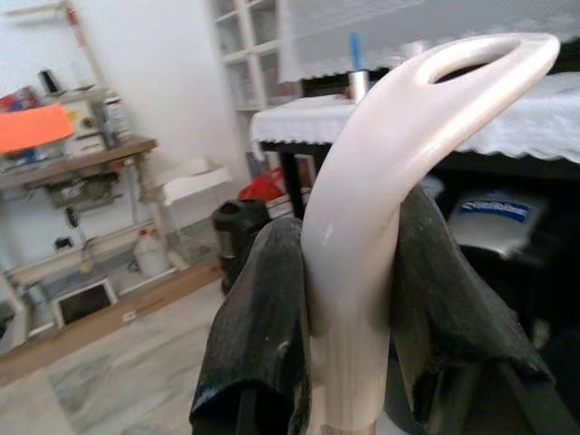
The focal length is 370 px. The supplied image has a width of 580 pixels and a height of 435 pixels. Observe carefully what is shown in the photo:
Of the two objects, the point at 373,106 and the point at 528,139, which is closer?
the point at 373,106

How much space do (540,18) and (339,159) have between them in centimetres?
115.6

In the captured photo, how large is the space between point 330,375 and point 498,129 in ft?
2.907

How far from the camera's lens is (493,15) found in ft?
3.267

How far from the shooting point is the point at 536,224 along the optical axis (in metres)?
0.864

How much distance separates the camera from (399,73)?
0.227 ft

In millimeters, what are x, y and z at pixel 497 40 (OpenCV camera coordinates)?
(39, -32, 69)

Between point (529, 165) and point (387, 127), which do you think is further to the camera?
point (529, 165)

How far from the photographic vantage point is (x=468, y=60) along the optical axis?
7.1 cm

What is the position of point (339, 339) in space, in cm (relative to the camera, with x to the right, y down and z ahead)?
(1.1, 2.8, 8.0)

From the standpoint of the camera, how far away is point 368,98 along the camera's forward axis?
70 millimetres

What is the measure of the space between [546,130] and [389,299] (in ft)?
2.813

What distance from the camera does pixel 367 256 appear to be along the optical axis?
0.219 ft

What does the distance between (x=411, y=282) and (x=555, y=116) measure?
0.866 m

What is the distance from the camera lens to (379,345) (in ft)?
0.277

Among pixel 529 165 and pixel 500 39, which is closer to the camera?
pixel 500 39

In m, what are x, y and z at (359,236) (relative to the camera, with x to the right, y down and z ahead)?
(0.012, 0.004, 0.065)

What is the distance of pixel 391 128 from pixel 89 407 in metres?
1.490

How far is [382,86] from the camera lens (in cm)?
6.9

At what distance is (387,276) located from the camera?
0.233ft
